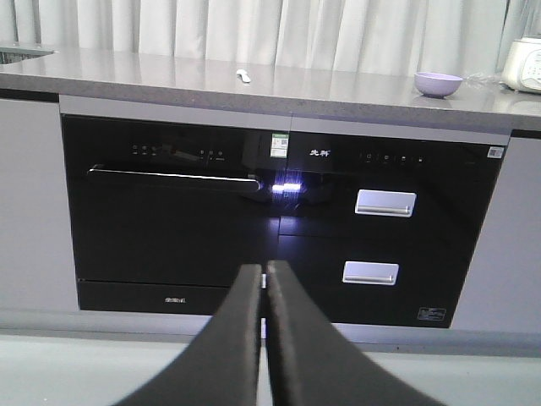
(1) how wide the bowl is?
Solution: Approx. 61 mm.
